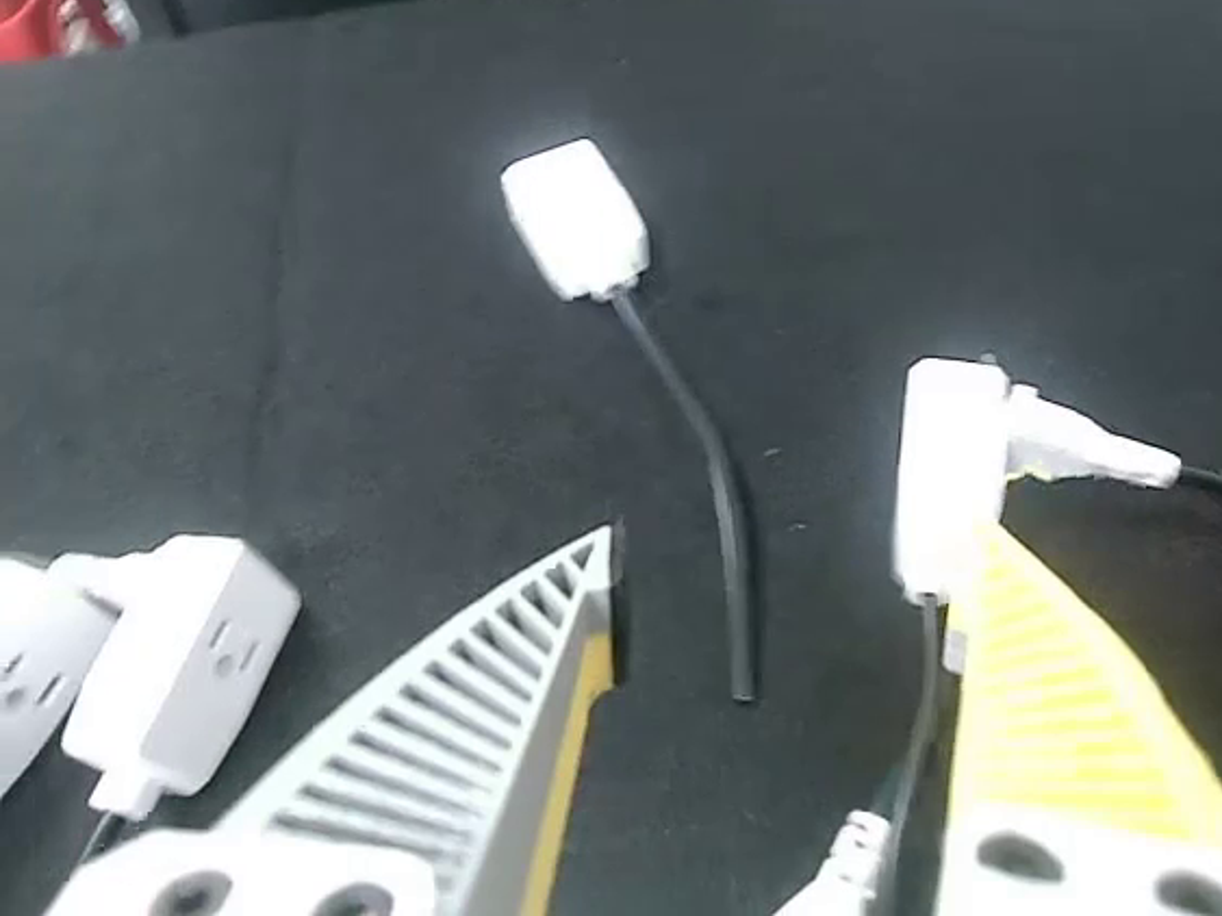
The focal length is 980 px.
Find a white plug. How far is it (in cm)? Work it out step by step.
Position in the image: (576, 220)
Edges: (530, 248), (625, 192)
Apparent span = sqrt((625 - 530)^2 + (248 - 192)^2) = 110 px
Physical span: about 3.4 cm
Depth = focal length * physical span / apparent span = 980 * 3.4 / 110 = 30.3 cm
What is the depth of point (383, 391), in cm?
28.4
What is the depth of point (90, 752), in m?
0.198
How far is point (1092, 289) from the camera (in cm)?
29.4
